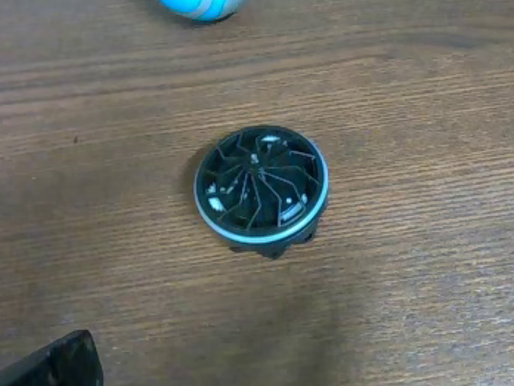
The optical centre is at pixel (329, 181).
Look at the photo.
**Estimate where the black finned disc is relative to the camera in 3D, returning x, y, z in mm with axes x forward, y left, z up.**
189, 26, 4

